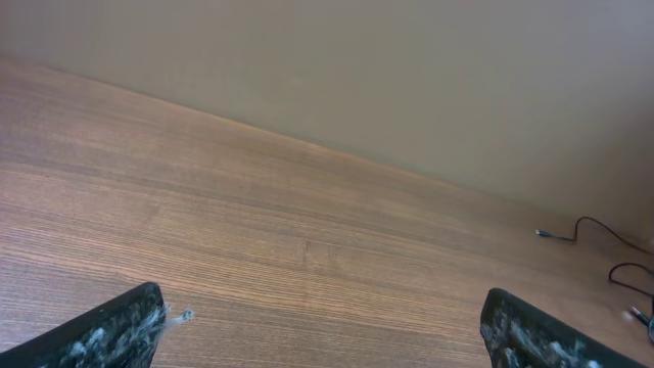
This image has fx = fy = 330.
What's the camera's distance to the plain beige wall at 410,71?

Approx. 57.7cm

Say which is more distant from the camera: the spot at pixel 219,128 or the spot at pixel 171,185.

The spot at pixel 219,128

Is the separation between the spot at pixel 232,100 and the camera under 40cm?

No

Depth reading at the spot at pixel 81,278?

Approx. 25.6cm

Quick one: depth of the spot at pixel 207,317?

Approx. 26.6cm

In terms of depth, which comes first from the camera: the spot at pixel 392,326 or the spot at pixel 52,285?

The spot at pixel 52,285

